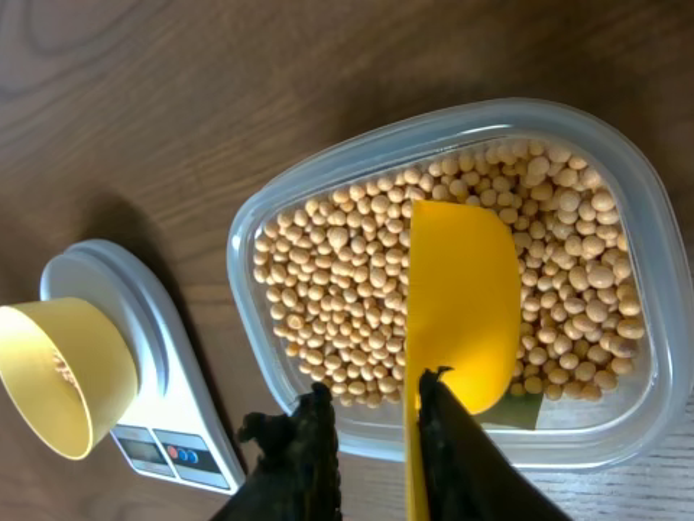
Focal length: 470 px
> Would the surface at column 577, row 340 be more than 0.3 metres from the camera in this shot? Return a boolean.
false
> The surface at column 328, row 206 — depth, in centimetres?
18.4 centimetres
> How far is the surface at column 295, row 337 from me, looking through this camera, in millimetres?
208 millimetres
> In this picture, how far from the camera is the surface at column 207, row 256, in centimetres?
32.1 centimetres
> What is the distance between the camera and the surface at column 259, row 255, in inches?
7.8 inches
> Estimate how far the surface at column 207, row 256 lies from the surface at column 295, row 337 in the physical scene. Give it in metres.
0.139 metres
